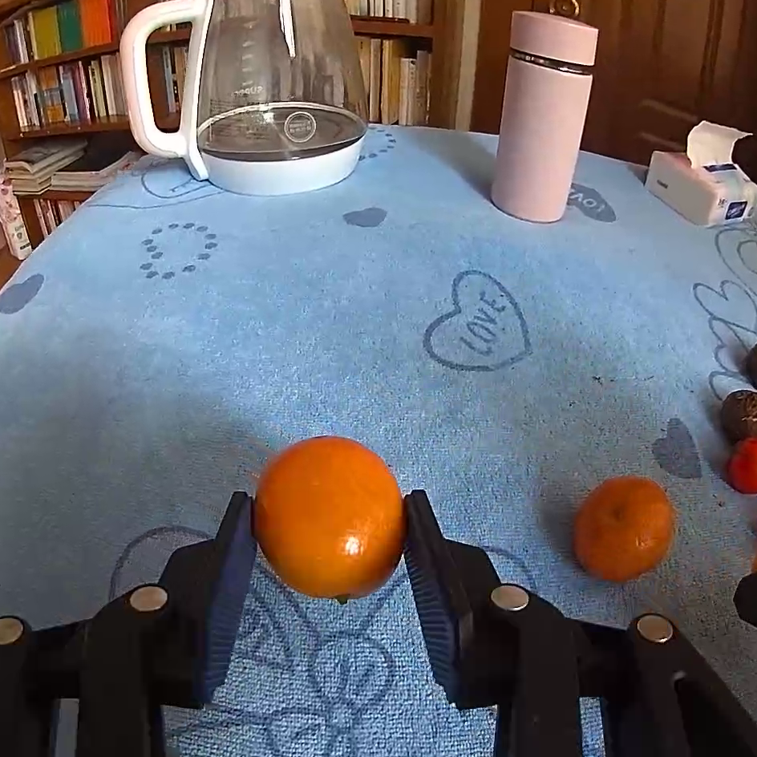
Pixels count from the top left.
After swapping the positions of the white tissue pack and the large round orange located at 326,506 in an editor, which side of the white tissue pack is the large round orange located at 326,506 on, right or left?

right

Pulled directly away from the camera, would the white tissue pack lead the way ahead of the large round orange located at 326,506?

yes

Reading across the image the way English is read, which one comes later, the white tissue pack or the large round orange located at 326,506?

the white tissue pack

Suppose a leash fixed at the camera lets a toy go as far as the pink tumbler at most. Could the toy get to the large round orange located at 326,506?

yes

